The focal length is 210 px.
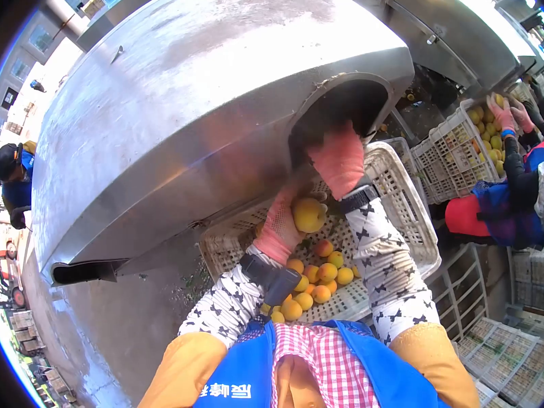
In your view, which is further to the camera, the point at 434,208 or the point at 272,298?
the point at 434,208

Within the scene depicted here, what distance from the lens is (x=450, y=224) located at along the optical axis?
2.120 ft

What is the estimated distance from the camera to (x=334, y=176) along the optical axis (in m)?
0.298

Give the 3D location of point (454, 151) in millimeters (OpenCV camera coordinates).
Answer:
(737, -223, 589)

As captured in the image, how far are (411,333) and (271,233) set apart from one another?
0.256m

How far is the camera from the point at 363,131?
0.386 m

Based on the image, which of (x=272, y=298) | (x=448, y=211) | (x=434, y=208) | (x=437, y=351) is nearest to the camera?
(x=437, y=351)

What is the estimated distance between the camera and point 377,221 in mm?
282

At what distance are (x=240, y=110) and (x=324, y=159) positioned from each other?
0.503 ft

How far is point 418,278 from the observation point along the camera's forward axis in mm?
252

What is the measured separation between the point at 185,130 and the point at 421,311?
0.365 m

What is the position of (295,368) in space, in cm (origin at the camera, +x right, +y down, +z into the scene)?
(2.2, 18.2, 17.8)

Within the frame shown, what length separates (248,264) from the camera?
0.326 metres

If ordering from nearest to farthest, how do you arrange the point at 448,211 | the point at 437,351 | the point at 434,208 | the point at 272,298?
the point at 437,351
the point at 272,298
the point at 448,211
the point at 434,208

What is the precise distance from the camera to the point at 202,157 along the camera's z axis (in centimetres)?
21.5

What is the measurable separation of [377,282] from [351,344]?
4.86 inches

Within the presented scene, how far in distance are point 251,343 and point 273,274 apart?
0.390 feet

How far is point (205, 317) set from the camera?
0.291 metres

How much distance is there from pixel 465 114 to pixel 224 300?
898 millimetres

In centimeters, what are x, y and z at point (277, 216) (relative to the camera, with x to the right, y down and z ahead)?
(0.9, 2.0, 33.2)

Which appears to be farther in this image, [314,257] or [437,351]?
[314,257]

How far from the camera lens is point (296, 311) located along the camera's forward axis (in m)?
0.547

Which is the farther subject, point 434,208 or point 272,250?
point 434,208
